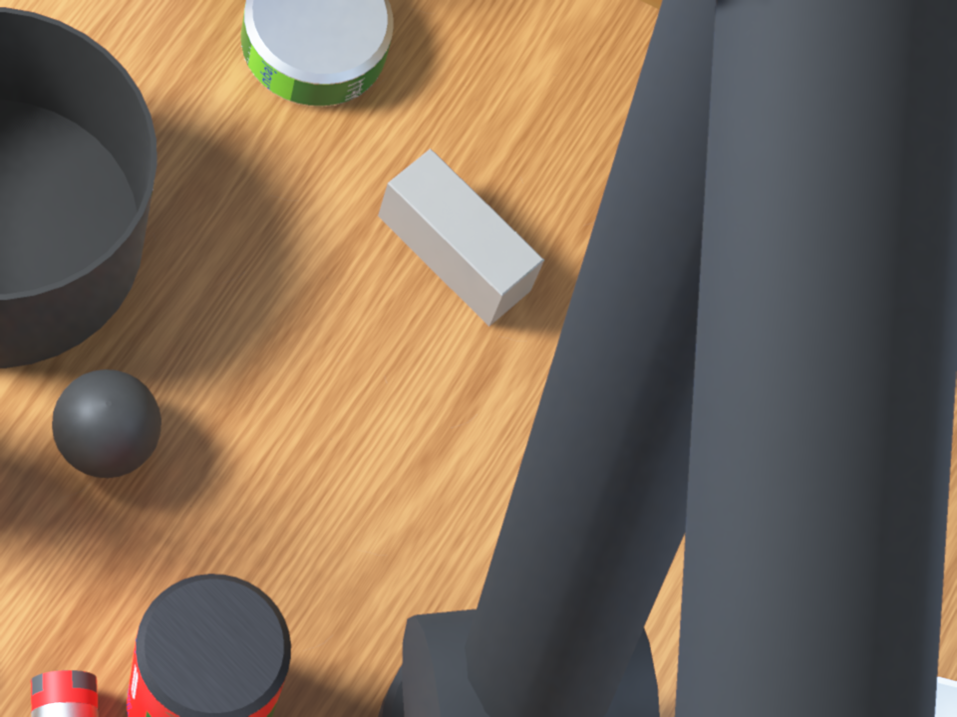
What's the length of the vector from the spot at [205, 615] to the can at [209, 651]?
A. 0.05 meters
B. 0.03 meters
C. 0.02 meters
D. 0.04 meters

C

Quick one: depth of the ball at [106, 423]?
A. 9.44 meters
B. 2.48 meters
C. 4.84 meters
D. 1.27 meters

D

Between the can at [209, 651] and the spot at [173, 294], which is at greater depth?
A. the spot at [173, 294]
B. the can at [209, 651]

A

